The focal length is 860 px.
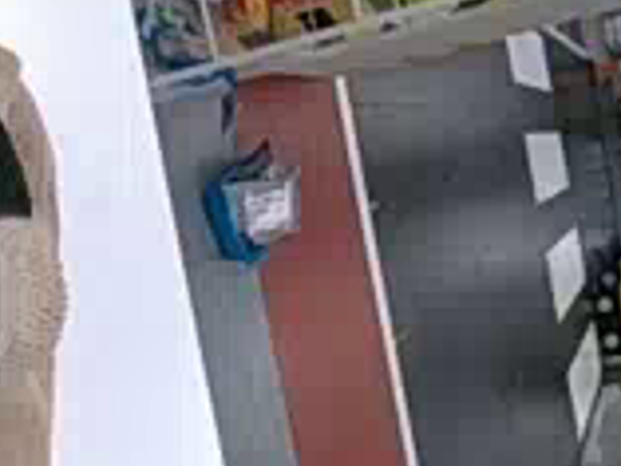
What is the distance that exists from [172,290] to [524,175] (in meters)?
5.808

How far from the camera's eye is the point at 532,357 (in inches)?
211.63

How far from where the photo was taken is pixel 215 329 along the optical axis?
2.079 m

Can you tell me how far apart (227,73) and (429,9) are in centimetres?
40.3

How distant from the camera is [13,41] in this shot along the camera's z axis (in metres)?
0.437

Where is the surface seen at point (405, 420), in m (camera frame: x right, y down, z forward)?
(0.355, 0.699, 3.195)

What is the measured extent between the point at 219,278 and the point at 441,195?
220.0 centimetres

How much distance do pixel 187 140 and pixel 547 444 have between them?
3995 millimetres

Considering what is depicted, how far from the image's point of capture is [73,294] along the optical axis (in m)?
0.447

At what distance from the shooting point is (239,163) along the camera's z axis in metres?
2.230

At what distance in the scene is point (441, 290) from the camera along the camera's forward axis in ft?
12.737

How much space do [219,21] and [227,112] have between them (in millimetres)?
216

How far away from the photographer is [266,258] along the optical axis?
2.449 metres

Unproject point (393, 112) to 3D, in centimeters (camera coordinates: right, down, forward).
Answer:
(35.7, -51.7, 366.6)

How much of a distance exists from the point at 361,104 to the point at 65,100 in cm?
288.6

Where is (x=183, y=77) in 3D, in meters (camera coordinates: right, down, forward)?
(-0.228, -0.283, 1.552)

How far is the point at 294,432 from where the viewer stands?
243.3 centimetres

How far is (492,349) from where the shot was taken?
4533 mm
